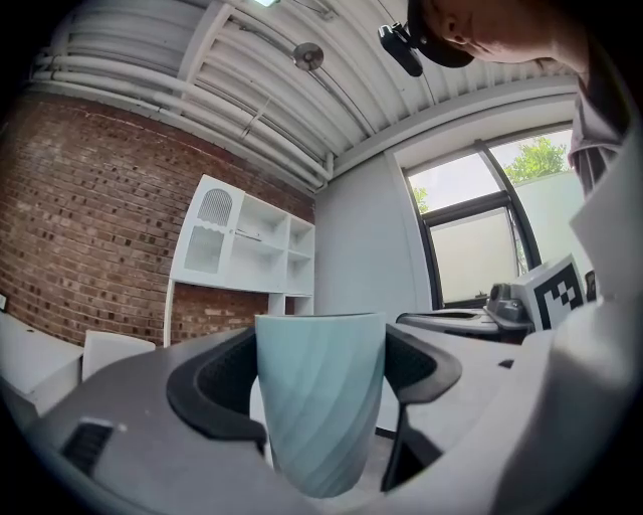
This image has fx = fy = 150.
[INFO] direct distance the surface at (x=432, y=232)–the surface at (x=265, y=213) (feet): 5.0
[INFO] the surface at (x=462, y=256) distance from viewpoint (feet): 3.5
[INFO] lens-to-surface at (x=259, y=174) distance (feet): 4.7
[INFO] measured depth of the surface at (x=432, y=232) (feet): 4.2
[INFO] more distant of the surface at (x=320, y=254) / the surface at (x=385, y=239): surface at (x=320, y=254)
[INFO] depth reading for the surface at (x=434, y=196) (feet): 4.2
[INFO] camera depth of the surface at (x=265, y=213) (feet): 3.8
